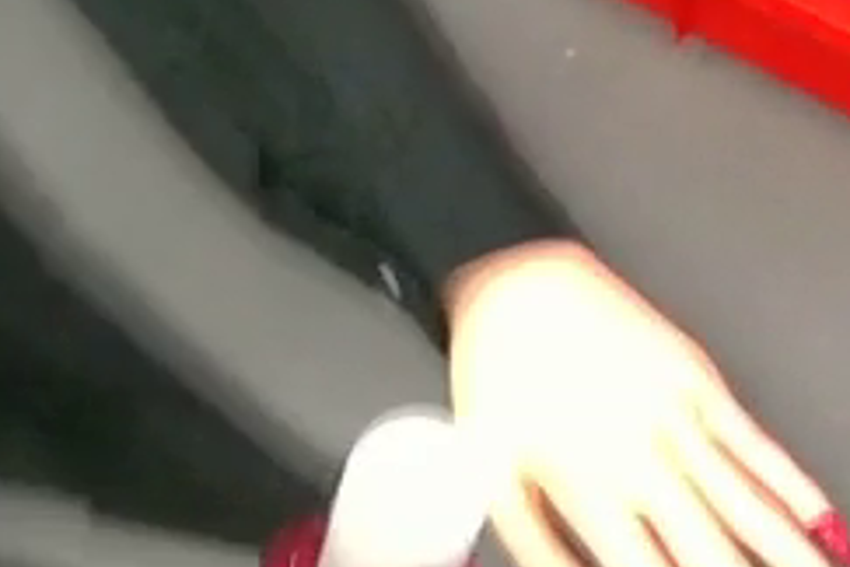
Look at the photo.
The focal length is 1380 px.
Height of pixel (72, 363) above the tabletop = 0.312 metres.
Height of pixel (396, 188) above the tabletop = 0.051 metres.
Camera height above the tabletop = 0.453 metres.
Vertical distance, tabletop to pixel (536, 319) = 0.042 metres.
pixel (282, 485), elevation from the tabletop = 0.282 metres.
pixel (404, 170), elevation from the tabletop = 0.051 metres.
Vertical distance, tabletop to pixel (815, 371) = 0.000 metres.
